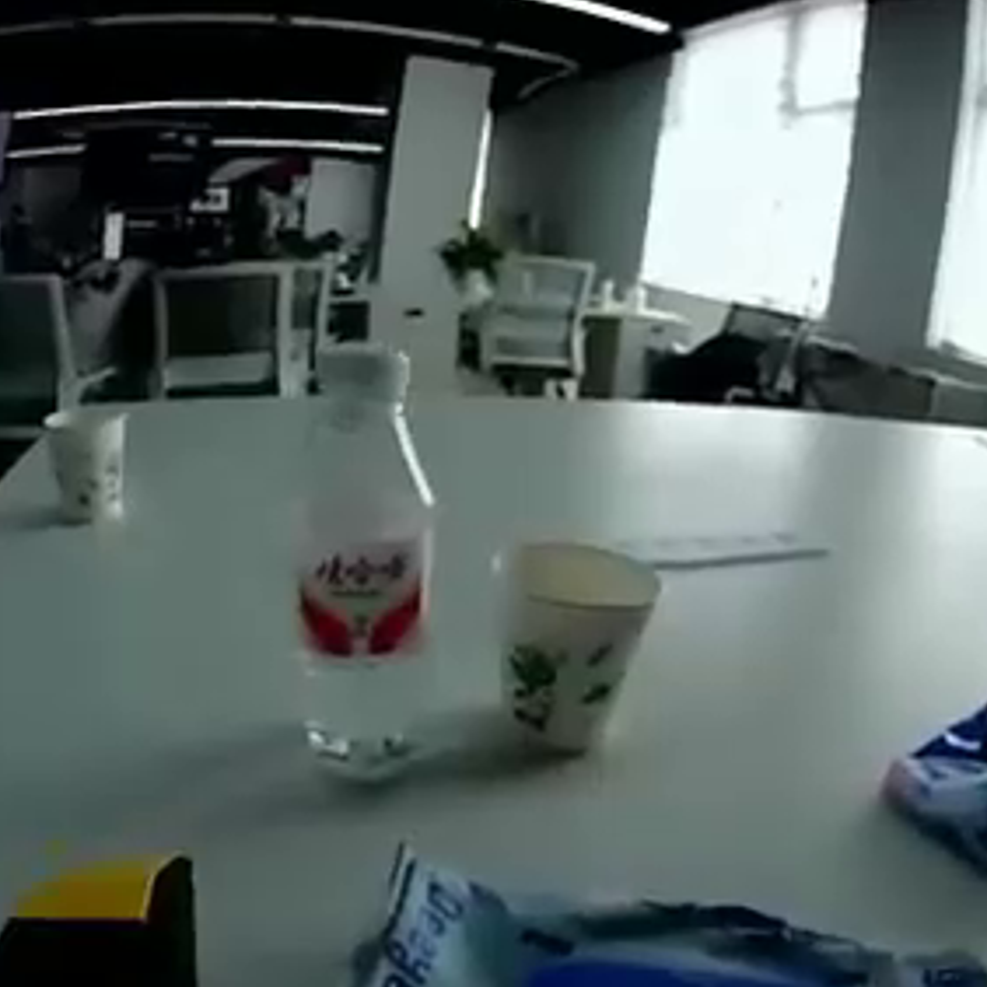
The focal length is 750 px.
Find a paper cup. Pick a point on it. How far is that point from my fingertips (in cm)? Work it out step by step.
Where the fingertips would meet: at (565, 836), depth ≈ 12.4 cm
Paper cup: at (565, 621), depth ≈ 30.1 cm
Ahead = object depth − fingertip depth = 30.1 − 12.4 = 17.7 cm
Right of the fingertips ≈ -0.3 cm
Down from the fingertips ≈ -2.1 cm
Distance = √(ahead² + right² + down²) = √(17.7² + (-0.3)² + (-2.1)²) = 17.8 cm
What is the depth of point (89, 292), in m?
1.831
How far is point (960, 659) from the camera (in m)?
0.467
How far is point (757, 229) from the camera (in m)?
3.543
